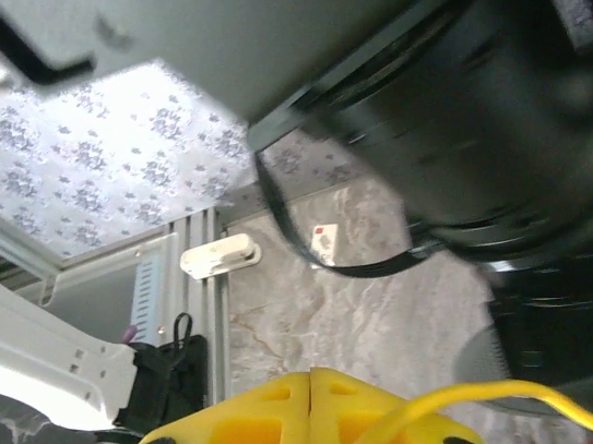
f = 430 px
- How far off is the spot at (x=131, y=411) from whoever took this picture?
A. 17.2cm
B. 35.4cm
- B
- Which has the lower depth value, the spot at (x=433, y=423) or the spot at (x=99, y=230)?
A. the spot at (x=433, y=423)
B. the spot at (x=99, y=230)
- A
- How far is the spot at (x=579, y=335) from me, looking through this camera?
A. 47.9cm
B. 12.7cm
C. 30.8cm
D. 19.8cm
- B
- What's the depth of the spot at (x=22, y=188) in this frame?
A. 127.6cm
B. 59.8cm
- B
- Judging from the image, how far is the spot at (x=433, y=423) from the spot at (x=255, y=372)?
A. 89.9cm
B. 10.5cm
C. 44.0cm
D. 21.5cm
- C
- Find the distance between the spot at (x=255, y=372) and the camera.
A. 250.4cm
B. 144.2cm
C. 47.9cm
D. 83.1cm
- C
